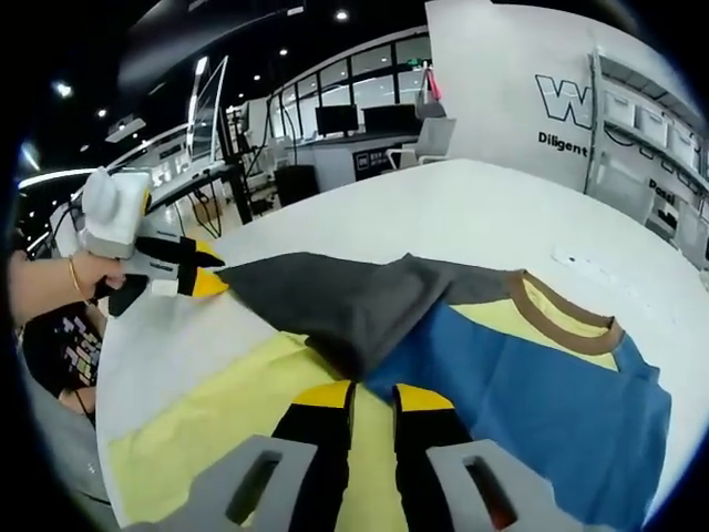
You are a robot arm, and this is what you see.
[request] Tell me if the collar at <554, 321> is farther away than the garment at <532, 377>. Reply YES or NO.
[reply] YES.
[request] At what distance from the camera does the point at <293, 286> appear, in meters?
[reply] 0.223 meters.
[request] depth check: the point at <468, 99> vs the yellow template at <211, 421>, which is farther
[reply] The point at <468, 99>.
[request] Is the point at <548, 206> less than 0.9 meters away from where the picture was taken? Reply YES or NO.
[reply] YES.
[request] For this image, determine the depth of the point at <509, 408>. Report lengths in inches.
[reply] 4.2 inches.
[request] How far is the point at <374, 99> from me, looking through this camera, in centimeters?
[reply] 297.8 centimeters.
